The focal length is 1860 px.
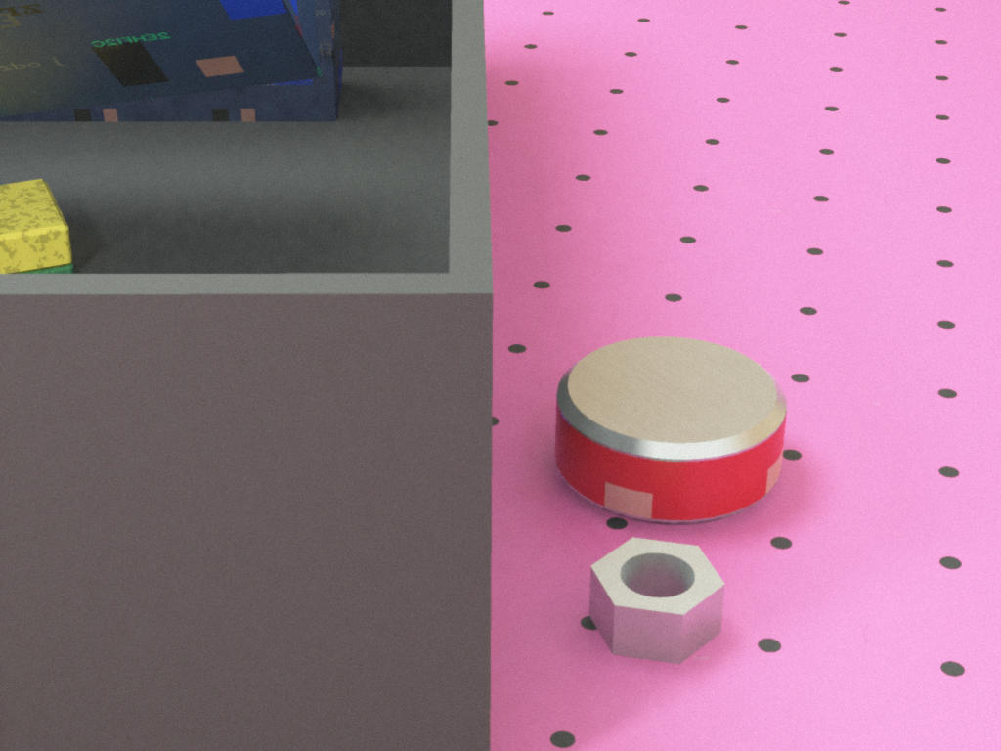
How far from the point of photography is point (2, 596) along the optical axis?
1.662ft

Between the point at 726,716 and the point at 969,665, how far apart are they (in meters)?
0.09

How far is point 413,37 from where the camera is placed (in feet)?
3.43

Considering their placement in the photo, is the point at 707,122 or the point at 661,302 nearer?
the point at 661,302

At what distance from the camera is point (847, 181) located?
3.057 ft

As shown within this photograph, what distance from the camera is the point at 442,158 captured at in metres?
0.94

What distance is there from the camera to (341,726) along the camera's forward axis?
53.2cm

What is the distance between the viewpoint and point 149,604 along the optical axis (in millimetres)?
509

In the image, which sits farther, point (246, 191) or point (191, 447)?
point (246, 191)

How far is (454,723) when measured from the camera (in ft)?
1.75

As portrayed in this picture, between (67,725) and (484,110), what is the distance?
0.22m

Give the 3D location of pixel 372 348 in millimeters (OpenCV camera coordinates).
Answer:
(-32, -7, 469)

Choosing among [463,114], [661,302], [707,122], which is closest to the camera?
[463,114]

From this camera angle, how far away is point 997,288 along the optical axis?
32.79 inches

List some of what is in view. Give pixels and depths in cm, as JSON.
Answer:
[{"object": "nut", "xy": [656, 618], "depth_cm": 59.7}]

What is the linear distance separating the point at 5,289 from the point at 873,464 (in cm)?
36.5

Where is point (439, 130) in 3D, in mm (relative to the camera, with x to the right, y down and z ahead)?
(-32, -128, 976)

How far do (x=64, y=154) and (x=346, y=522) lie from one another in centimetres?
50.8
